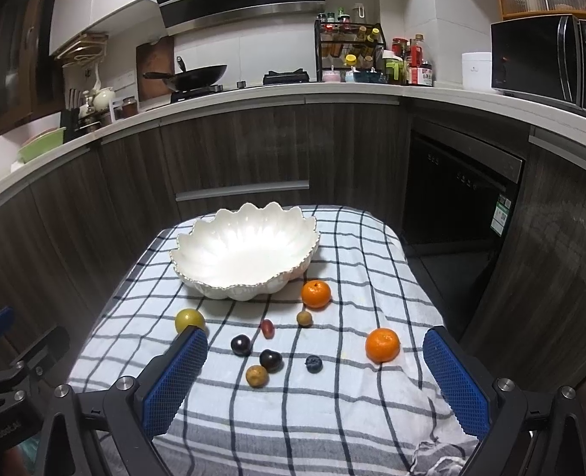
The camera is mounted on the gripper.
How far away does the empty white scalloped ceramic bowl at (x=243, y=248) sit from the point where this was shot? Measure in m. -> 0.562m
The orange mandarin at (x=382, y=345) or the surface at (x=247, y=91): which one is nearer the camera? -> The orange mandarin at (x=382, y=345)
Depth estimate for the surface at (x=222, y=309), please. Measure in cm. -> 41.8cm
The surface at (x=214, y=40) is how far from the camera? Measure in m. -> 1.150m
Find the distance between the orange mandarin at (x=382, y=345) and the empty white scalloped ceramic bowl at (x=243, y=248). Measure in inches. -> 14.3in
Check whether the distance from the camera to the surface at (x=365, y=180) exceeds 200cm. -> No
